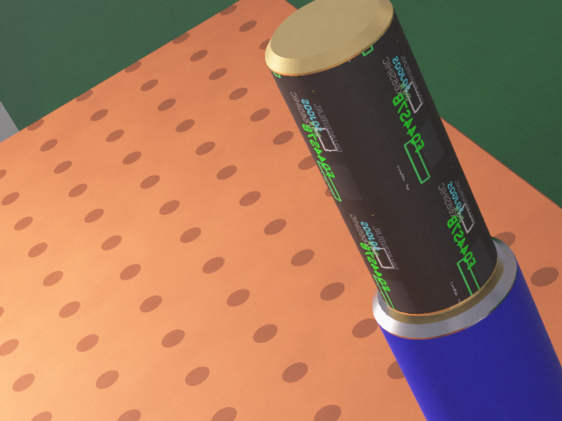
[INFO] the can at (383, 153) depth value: 0.566 m
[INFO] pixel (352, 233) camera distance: 0.605 m
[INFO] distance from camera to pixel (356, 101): 0.552 m
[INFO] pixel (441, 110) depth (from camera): 2.596 m
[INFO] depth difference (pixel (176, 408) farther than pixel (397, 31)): 0.490 m
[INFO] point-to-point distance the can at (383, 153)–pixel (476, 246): 0.067 m
